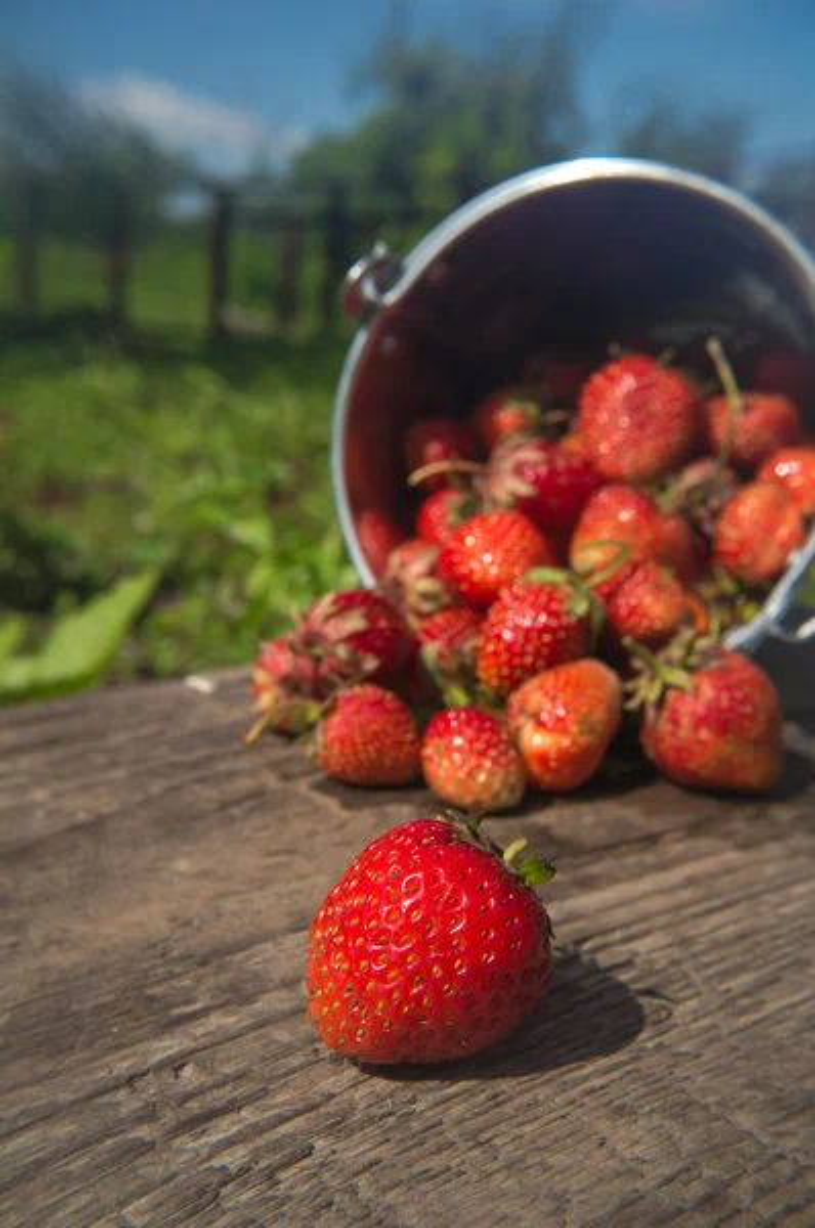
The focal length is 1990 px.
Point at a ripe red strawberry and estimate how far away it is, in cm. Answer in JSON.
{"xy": [426, 948], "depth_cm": 27.2}
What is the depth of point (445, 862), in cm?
27.6
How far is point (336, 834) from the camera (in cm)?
34.9
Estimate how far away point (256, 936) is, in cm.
31.3
